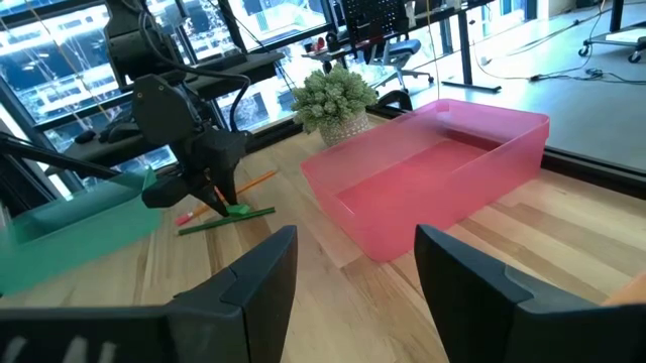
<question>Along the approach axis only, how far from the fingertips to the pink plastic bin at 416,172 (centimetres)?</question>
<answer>About 34.9 cm.</answer>
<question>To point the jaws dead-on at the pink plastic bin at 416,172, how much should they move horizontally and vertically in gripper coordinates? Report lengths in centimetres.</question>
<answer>The alignment correction needed for the pink plastic bin at 416,172 in the gripper frame is 11.3 cm to the right and 9.6 cm down.</answer>
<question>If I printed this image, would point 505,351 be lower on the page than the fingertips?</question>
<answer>Yes.</answer>
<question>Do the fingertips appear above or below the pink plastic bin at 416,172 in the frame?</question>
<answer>In the frame, the fingertips are below the pink plastic bin at 416,172.</answer>
